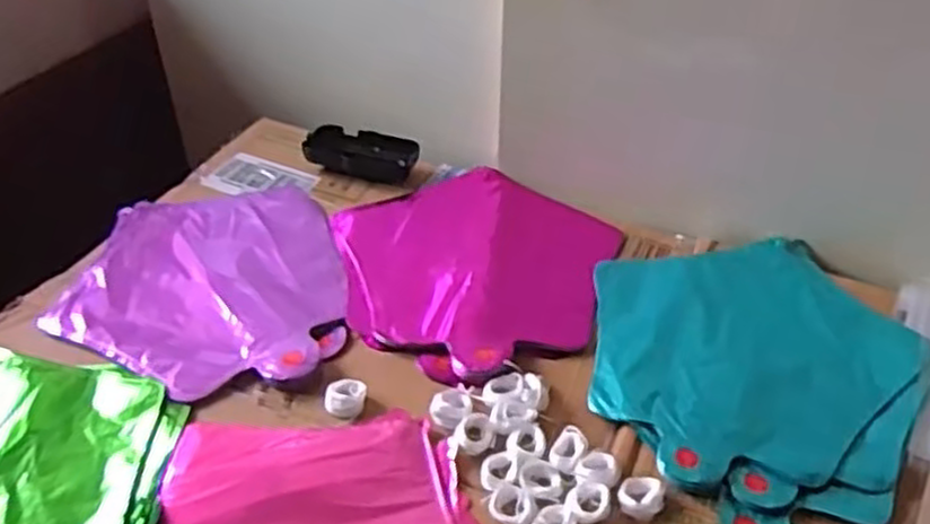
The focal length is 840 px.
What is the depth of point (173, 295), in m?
0.67
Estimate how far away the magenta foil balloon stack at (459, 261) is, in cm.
70.0
